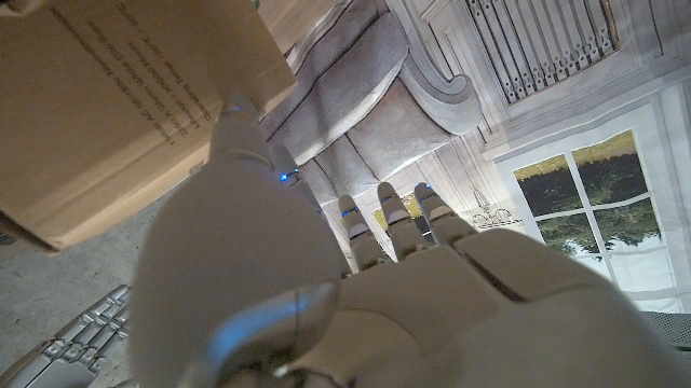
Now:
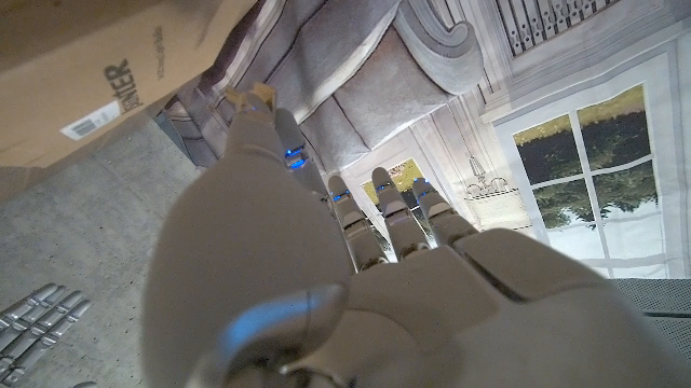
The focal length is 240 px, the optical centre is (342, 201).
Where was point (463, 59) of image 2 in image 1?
[463, 105]
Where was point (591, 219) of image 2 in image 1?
[596, 251]
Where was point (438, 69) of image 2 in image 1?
[441, 113]
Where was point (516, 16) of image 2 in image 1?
[509, 71]
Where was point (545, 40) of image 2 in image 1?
[536, 91]
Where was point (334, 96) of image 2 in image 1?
[346, 135]
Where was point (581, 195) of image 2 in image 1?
[584, 228]
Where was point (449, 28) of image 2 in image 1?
[449, 80]
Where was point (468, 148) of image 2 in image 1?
[471, 181]
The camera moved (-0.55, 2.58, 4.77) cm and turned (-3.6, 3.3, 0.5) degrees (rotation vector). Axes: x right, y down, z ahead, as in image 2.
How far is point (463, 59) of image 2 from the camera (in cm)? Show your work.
Match in image 1: (463, 105)
Lens distortion: small, but non-square pixels can throw off triangulation
Depth by eye ≈ 42.2 cm
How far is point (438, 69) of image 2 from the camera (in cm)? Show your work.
Match in image 1: (441, 113)
Lens distortion: small, but non-square pixels can throw off triangulation
Depth by eye ≈ 44.3 cm
